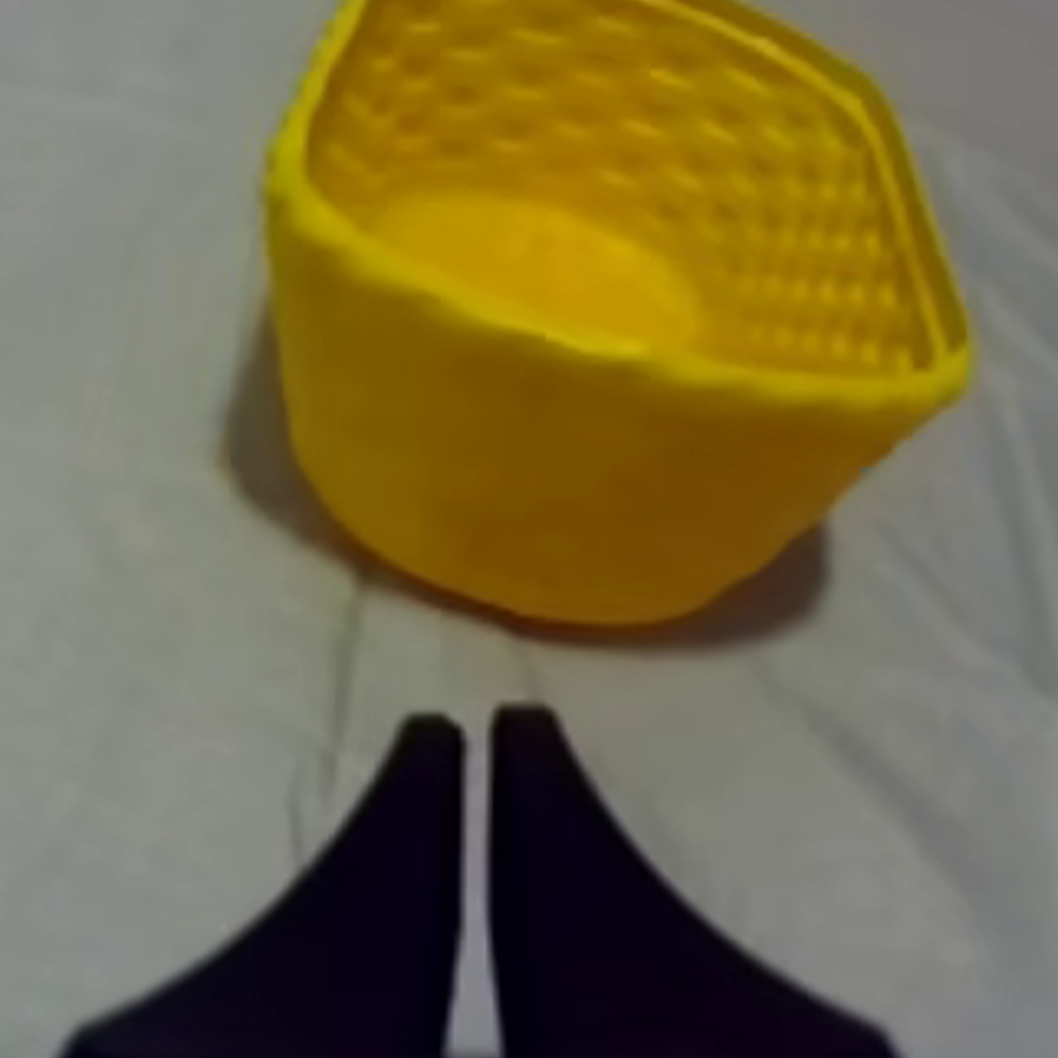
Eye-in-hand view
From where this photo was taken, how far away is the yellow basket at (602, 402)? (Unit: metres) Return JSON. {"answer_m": 0.271}
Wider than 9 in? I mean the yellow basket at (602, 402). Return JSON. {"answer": false}
